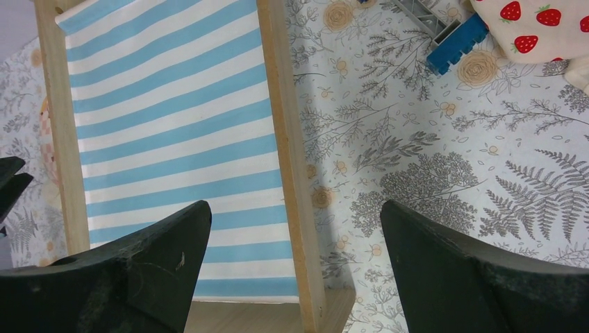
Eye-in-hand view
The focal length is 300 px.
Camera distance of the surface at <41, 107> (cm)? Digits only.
62.5
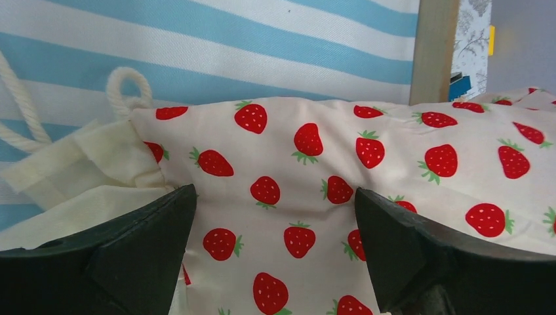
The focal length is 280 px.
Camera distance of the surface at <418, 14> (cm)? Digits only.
23.1
